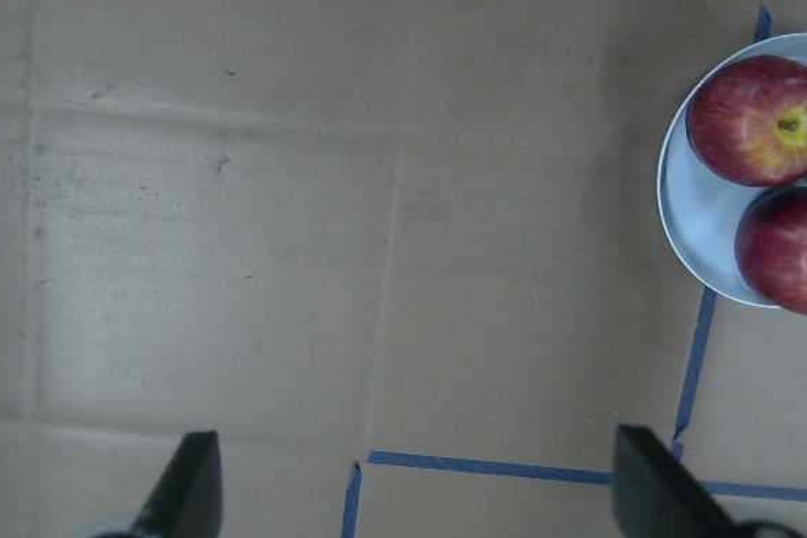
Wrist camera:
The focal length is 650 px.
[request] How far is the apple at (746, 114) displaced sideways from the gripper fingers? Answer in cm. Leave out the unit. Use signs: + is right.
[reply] 20.8
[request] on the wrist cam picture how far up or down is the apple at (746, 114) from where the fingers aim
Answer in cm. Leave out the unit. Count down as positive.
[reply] -8.9
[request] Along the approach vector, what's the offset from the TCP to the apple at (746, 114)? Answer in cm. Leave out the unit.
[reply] 22.5
